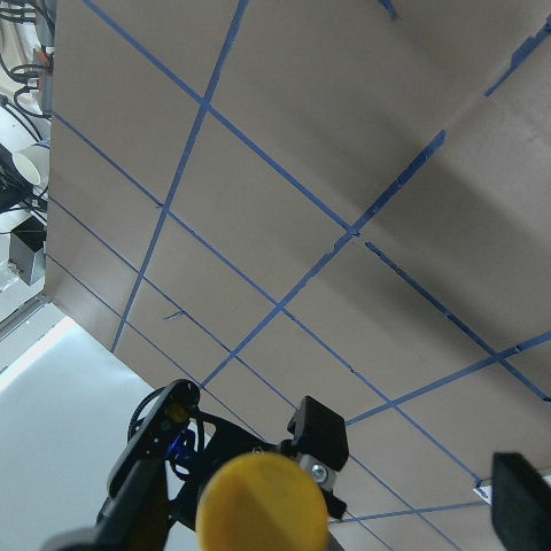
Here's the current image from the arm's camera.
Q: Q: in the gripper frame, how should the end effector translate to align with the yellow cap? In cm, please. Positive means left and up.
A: [+2, -1]
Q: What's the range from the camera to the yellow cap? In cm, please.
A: 16
